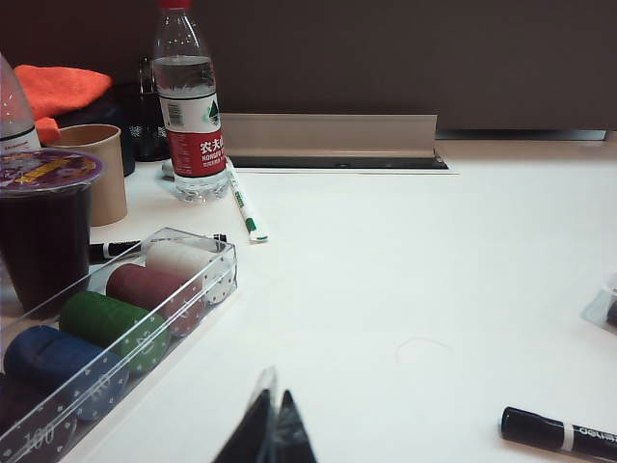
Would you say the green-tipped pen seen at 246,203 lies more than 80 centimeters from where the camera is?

No

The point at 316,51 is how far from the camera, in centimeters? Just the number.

66.1

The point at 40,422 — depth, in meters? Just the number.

0.227

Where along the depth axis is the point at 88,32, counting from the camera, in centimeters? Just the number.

65.1

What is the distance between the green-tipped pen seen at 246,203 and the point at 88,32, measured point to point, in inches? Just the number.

15.4

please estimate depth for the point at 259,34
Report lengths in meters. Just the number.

0.649

